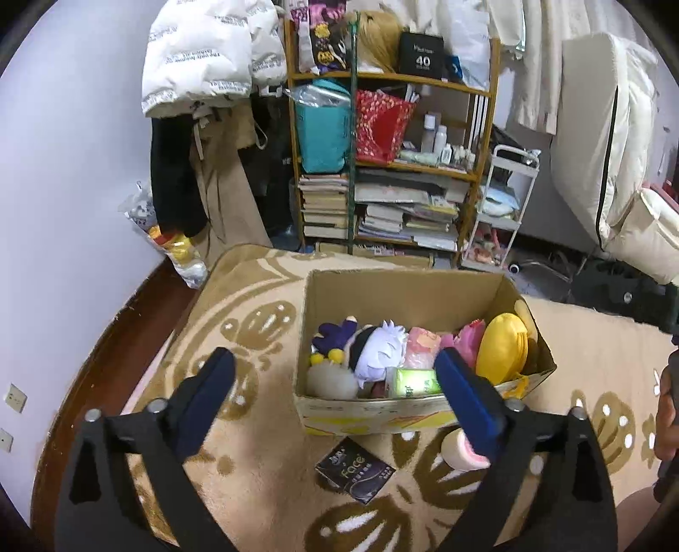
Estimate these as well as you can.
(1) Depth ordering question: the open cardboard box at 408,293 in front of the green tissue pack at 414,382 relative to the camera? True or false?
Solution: false
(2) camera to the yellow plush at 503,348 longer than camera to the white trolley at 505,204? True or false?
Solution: false
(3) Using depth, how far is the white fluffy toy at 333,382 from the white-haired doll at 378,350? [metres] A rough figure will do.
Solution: 0.06
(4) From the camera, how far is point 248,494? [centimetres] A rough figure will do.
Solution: 19
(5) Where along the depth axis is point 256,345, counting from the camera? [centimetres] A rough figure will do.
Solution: 34
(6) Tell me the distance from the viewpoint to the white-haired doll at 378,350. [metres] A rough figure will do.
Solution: 0.26
